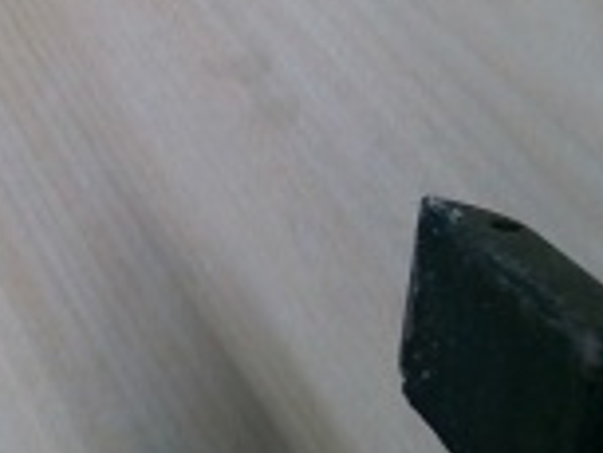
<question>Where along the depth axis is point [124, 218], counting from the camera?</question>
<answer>15.1 cm.</answer>
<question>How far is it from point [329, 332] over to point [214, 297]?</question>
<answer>2.0 cm.</answer>
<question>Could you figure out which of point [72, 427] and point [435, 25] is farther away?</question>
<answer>Point [435, 25].</answer>
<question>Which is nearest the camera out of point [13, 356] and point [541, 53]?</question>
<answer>Point [13, 356].</answer>
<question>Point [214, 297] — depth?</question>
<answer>14.9 cm.</answer>
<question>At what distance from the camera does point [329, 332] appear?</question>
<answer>15.0 cm.</answer>
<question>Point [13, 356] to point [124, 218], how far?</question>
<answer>3.1 cm.</answer>
